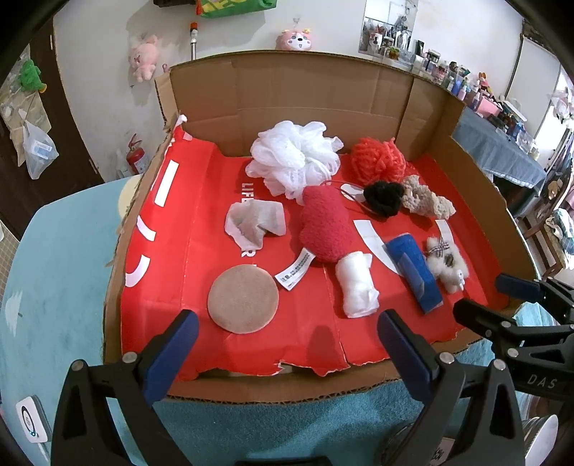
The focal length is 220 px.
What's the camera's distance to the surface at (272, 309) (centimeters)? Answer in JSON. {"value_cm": 15.7}
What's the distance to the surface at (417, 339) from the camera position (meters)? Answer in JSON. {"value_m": 0.075}
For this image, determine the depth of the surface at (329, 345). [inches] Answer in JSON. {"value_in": 5.7}
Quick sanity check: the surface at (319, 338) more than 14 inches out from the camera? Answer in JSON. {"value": false}
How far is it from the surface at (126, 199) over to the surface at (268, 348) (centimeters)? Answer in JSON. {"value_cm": 25.5}
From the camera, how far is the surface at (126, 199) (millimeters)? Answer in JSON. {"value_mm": 228}
